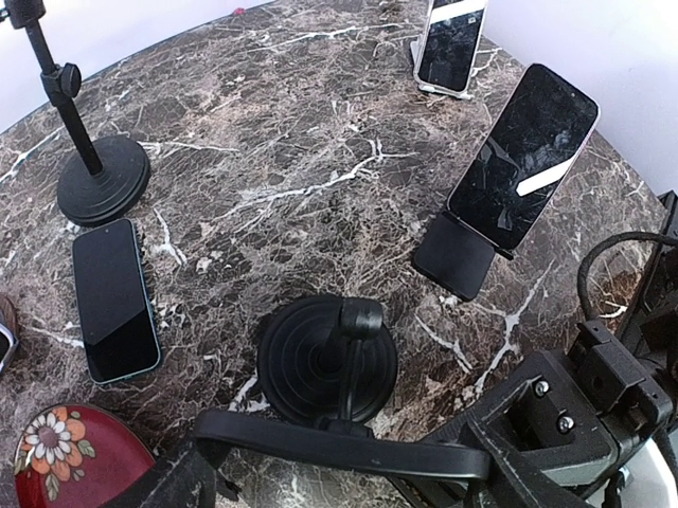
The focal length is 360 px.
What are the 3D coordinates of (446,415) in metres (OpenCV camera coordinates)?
(0.097, 0.134, 0.274)

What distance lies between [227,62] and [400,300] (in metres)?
0.378

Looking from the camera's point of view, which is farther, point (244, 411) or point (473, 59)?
point (473, 59)

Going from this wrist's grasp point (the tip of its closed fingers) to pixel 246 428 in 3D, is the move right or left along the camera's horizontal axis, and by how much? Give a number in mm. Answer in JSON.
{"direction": "left", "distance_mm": 21}

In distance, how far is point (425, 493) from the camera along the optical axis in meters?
0.129

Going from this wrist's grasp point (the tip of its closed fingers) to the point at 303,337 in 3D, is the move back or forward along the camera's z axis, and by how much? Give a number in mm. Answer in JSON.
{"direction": "forward", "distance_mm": 190}

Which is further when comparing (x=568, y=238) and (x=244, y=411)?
(x=568, y=238)

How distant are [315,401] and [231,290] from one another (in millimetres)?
116

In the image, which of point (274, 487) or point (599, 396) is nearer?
point (599, 396)

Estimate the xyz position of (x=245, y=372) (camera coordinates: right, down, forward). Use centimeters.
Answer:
(-6.8, 9.3, 27.5)

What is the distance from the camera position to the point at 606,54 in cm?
43.0

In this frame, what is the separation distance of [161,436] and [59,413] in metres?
0.092

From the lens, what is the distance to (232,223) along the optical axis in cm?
32.8

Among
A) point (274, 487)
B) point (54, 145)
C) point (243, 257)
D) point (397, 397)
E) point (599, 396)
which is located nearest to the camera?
point (599, 396)

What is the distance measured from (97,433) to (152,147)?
0.966ft

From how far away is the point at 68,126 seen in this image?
25.1 cm

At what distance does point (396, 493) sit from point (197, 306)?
0.742 feet

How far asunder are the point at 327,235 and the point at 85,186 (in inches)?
9.99

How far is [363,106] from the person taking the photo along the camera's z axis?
41.4 centimetres

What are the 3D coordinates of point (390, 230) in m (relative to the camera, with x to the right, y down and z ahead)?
(0.057, -0.024, 0.343)

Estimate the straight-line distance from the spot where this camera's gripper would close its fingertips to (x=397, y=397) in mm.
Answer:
202

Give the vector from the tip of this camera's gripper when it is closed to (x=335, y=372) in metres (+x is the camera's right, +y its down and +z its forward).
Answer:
(0.001, 0.036, 0.179)

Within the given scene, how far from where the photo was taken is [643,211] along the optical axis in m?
0.410

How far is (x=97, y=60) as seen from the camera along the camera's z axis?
16.54 inches

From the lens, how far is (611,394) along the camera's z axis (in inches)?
4.34

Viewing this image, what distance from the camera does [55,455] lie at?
0.692ft

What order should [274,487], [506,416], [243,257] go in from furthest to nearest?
[243,257], [274,487], [506,416]
